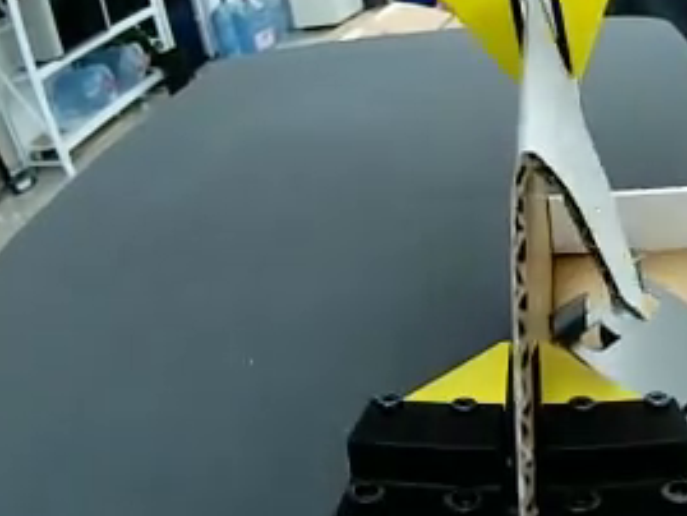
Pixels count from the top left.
[INFO] the surface at 141,361 or the surface at 100,93 farther away: surface at 100,93
[INFO] the surface at 392,435 or the surface at 468,65 farther away: surface at 468,65
[INFO] the surface at 139,11 or the surface at 361,218 farther away: surface at 139,11
[INFO] estimated depth of the surface at 519,34 (cm): 12
[INFO] the surface at 519,34 / the surface at 361,218 distance (cm): 25
